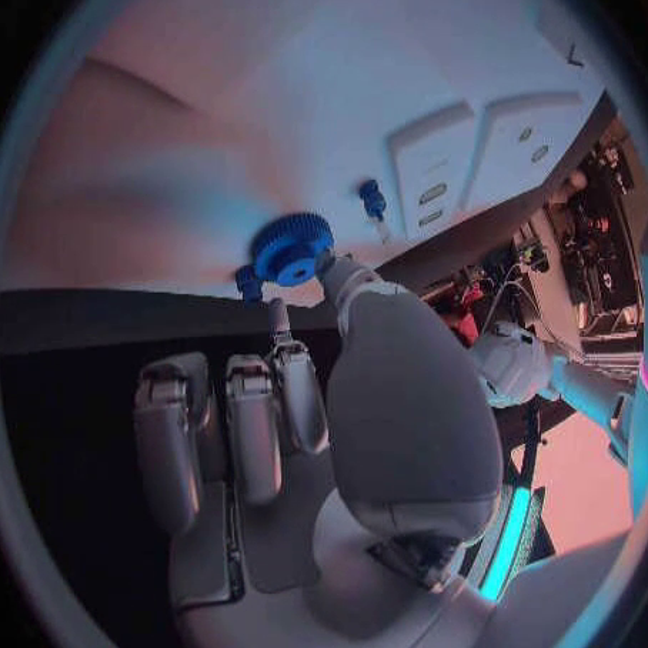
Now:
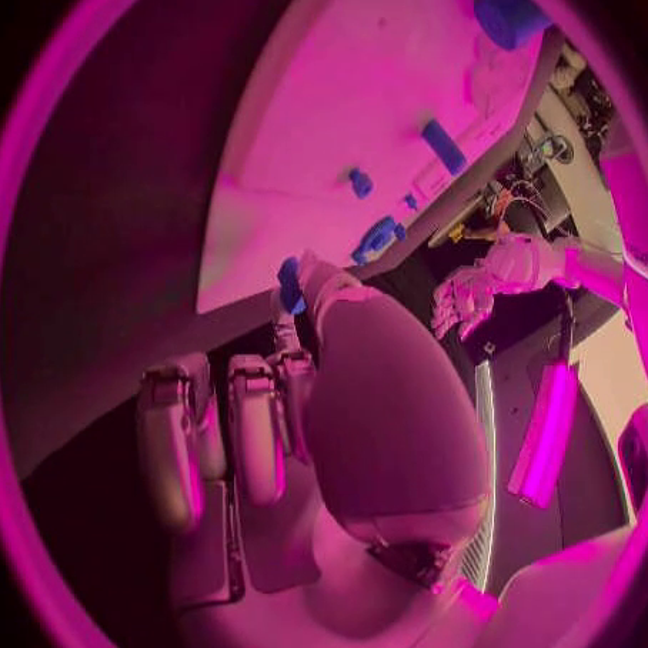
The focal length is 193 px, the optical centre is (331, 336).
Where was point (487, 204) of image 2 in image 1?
[457, 293]
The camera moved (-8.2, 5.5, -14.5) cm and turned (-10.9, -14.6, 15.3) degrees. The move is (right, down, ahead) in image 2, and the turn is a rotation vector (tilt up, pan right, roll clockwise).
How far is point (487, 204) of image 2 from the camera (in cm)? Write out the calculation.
Same point in image 1: (457, 293)
Lens distortion: too large to triangulate
Depth ~ 106.3 cm
